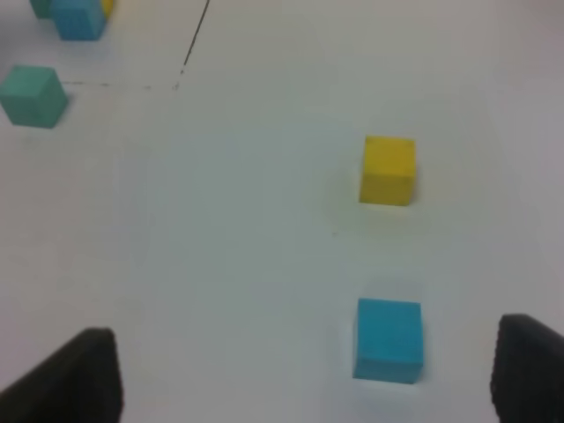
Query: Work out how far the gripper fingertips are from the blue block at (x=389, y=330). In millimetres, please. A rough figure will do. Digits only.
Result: 220
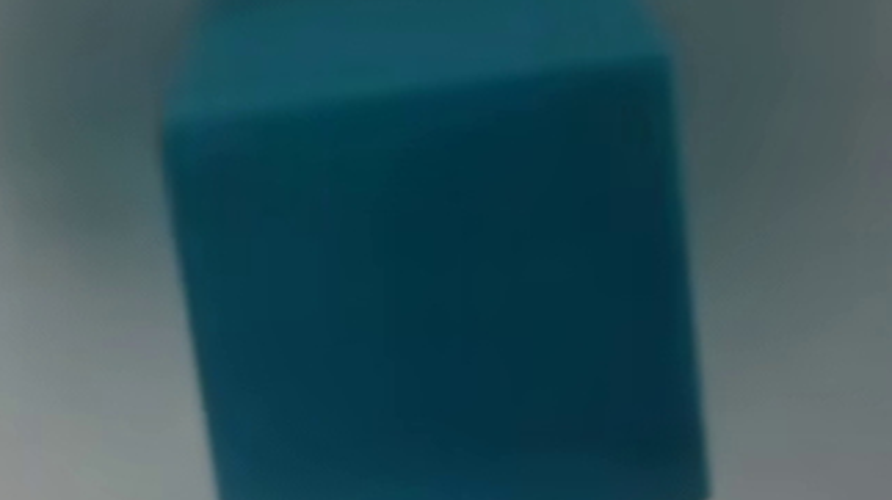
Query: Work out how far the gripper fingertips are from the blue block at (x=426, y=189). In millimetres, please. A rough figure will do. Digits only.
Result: 19
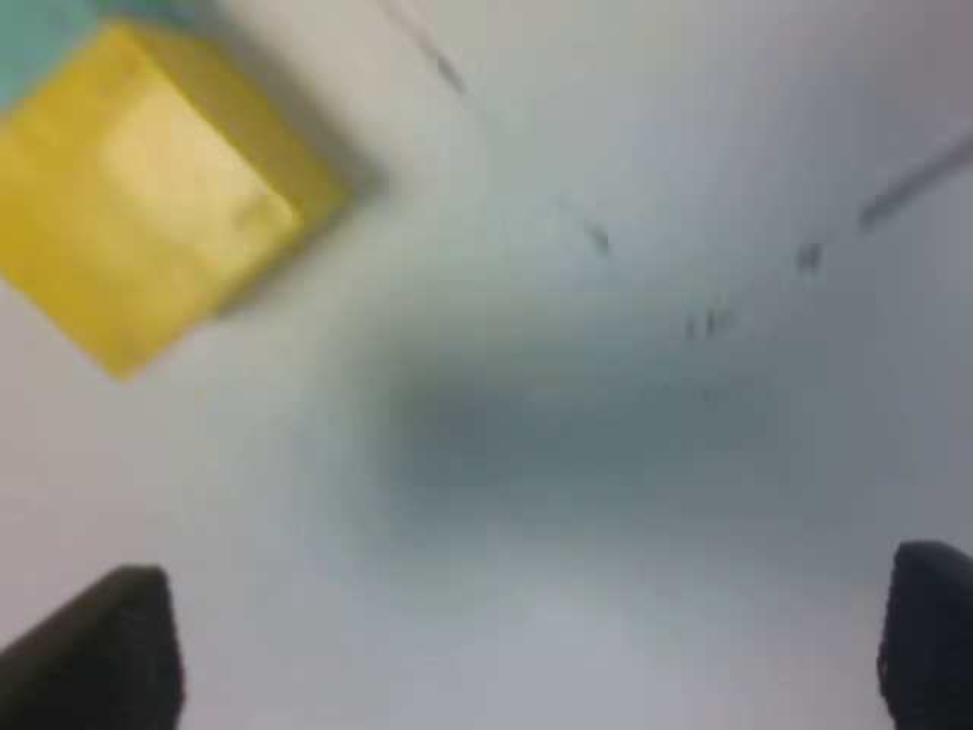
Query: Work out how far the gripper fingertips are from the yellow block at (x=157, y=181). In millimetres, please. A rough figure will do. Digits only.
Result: 80
